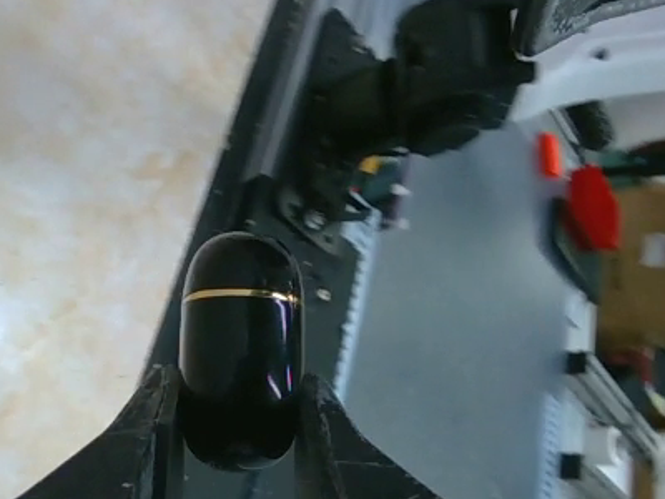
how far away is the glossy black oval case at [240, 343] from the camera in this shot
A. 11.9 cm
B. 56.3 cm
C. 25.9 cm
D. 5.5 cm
A
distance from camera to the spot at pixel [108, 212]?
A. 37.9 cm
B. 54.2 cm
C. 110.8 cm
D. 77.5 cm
A
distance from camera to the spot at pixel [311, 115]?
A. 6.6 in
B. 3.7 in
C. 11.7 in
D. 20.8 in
D
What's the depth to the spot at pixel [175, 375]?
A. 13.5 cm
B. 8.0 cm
A
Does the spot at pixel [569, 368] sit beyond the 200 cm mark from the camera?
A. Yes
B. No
B
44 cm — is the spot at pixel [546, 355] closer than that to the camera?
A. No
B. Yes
A
